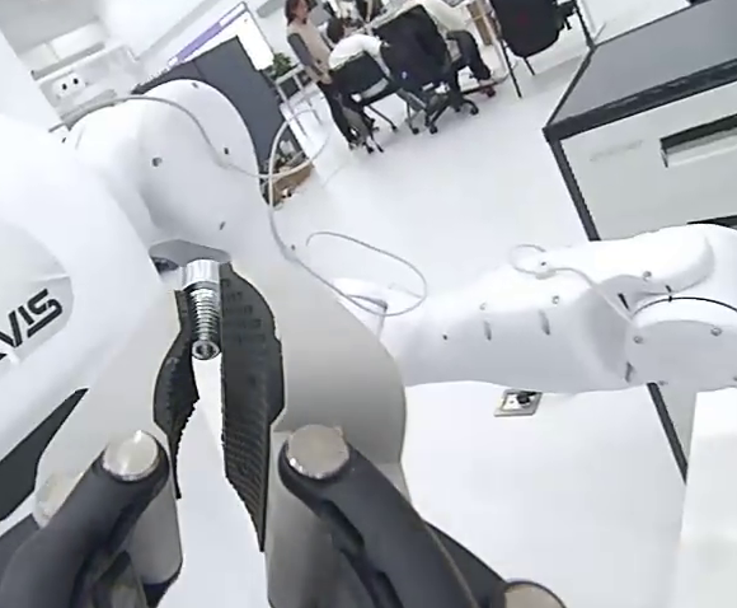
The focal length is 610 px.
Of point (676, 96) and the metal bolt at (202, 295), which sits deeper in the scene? Point (676, 96).
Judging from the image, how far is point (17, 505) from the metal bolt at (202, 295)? 6.8 inches.
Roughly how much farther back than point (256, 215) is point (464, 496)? 51.4 inches.
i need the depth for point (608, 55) 37.4 inches.
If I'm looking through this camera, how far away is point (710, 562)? 20.3 inches.
